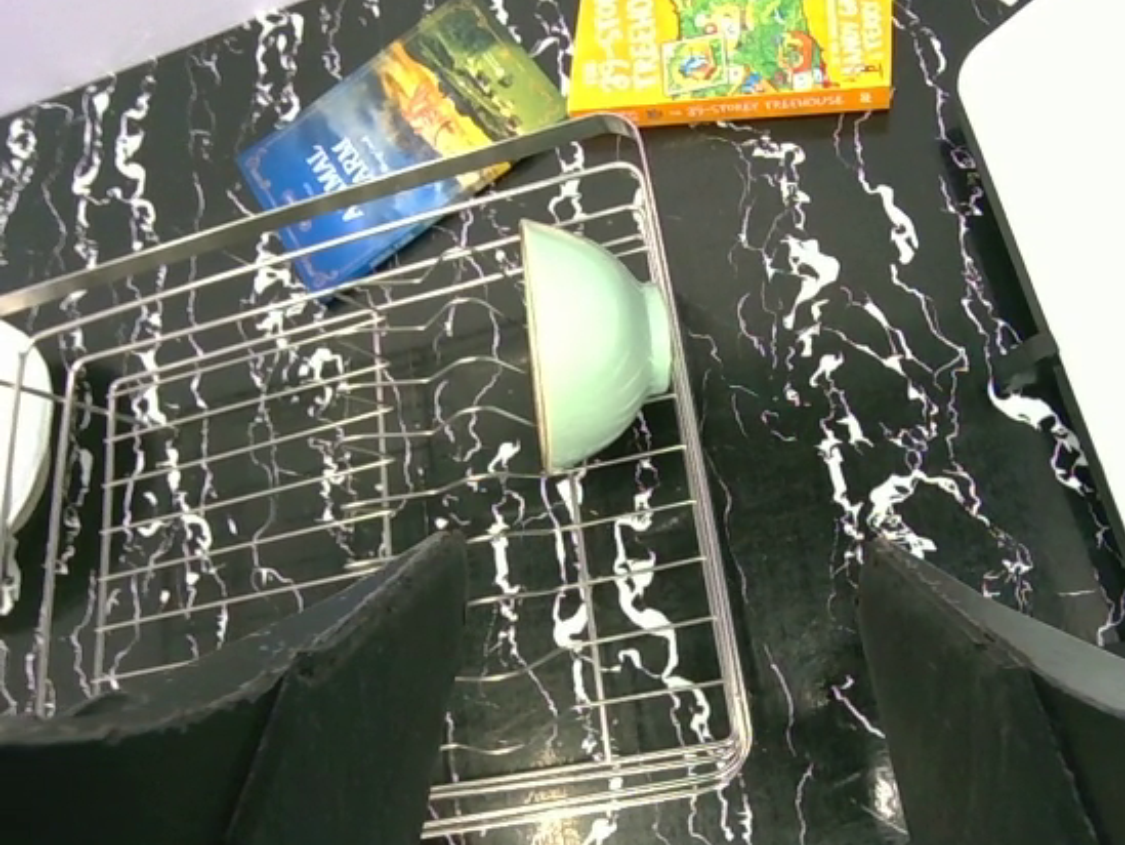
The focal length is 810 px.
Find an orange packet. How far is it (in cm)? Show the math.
Location: (728, 25)
Edges: (576, 39), (890, 39)
Apparent size = 890 - 576 = 314 px
Real size ≈ 19.6 cm
Depth = focal length * real size / apparent size = 810 * 19.6 / 314 = 50.6 cm
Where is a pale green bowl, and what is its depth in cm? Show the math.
Location: (595, 341)
Edges: (589, 238), (610, 444)
Apparent size = sqrt((610 - 589)^2 + (444 - 238)^2) = 207 px
Real size ≈ 9.3 cm
Depth = focal length * real size / apparent size = 810 * 9.3 / 207 = 36.4 cm
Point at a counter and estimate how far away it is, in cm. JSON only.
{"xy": [820, 425], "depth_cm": 43.1}
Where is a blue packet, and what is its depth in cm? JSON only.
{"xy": [400, 128], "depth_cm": 54.4}
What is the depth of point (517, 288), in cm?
49.8
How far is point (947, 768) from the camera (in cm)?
10.2
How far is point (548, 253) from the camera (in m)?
0.34
